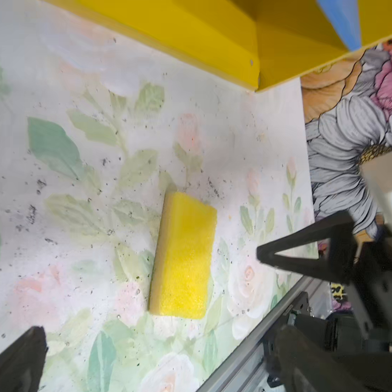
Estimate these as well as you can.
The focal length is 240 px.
[request] Distance, please: fingertips to the sponge at column 182, row 258.
[reply] That's about 15.3 cm.
